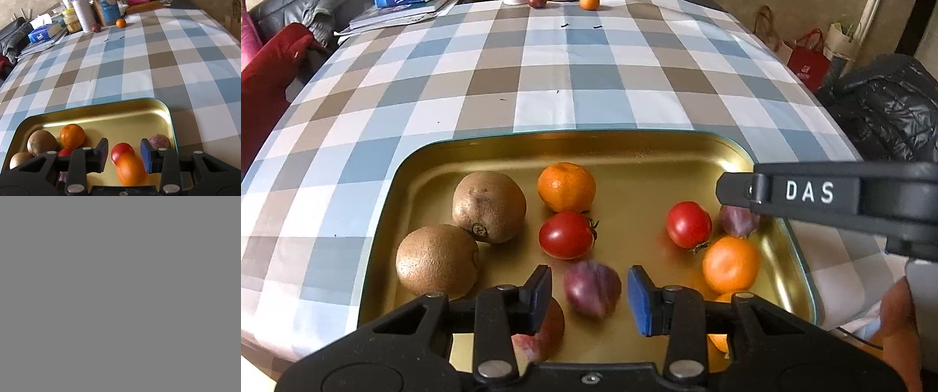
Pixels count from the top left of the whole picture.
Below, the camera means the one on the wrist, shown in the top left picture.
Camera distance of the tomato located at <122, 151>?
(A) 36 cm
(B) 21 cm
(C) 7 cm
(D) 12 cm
(B)
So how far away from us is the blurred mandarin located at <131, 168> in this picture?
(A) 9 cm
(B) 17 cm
(B)
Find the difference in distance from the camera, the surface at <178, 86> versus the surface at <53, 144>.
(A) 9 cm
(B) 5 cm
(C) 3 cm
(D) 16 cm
(B)
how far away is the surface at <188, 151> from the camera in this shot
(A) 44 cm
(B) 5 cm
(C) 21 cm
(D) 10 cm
(C)
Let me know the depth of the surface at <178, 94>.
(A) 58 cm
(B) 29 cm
(B)
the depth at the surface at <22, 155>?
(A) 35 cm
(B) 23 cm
(B)
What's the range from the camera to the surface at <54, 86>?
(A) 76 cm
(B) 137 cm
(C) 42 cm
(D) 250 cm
(C)
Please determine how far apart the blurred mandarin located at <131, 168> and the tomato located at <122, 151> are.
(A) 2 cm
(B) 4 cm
(B)
